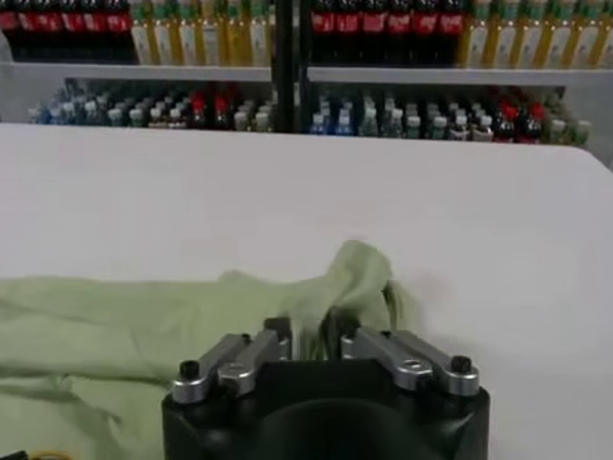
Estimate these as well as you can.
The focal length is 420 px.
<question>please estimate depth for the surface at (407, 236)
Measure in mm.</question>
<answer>408 mm</answer>
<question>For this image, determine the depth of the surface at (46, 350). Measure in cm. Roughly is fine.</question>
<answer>28 cm</answer>
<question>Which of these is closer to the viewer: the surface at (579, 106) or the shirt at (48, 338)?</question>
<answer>the shirt at (48, 338)</answer>
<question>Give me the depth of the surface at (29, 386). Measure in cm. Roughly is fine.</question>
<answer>27 cm</answer>
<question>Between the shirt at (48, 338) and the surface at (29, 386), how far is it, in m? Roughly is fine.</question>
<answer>0.04 m</answer>
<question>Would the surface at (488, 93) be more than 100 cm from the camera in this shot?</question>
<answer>yes</answer>
